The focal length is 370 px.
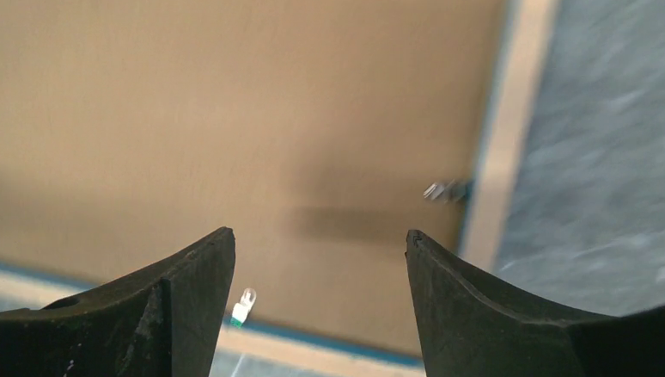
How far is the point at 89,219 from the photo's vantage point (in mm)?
213

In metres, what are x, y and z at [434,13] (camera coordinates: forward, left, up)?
(0.166, -0.045, 0.078)

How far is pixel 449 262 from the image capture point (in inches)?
4.11

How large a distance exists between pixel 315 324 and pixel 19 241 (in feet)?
0.613

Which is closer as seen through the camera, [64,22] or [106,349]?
[106,349]

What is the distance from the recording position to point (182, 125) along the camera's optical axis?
0.195 meters

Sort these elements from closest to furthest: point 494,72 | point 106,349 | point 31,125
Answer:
point 106,349 → point 494,72 → point 31,125

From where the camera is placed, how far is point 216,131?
19.2cm

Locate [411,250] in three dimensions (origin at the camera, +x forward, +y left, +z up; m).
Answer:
(0.137, -0.029, -0.023)

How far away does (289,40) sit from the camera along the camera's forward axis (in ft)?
0.585

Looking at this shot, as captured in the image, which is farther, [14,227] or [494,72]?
[14,227]

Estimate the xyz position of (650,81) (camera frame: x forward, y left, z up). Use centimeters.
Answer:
(16.3, -14.1, 4.7)

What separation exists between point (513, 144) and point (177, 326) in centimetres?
14.5

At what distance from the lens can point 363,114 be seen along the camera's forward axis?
0.178m

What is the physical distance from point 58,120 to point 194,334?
170 millimetres

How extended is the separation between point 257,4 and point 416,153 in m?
0.104

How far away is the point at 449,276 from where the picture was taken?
0.304 feet

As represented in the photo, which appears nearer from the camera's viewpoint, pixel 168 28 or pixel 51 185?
pixel 168 28

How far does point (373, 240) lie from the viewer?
187 mm

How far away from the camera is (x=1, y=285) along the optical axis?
8.60 inches

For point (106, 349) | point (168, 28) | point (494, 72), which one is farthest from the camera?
point (168, 28)

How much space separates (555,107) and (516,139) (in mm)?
31
